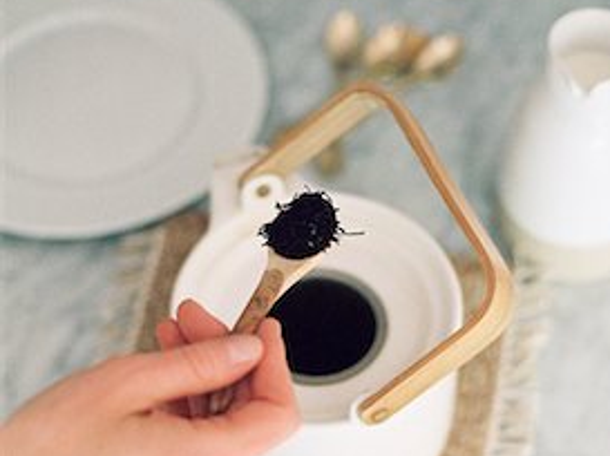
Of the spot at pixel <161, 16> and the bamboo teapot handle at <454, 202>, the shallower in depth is the bamboo teapot handle at <454, 202>.
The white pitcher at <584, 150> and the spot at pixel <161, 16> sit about twenty-eight centimetres from each other.
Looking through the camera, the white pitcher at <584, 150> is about ninety-two centimetres away.
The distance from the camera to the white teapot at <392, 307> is eighty-nine centimetres.
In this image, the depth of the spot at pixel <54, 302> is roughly one hundred centimetres.
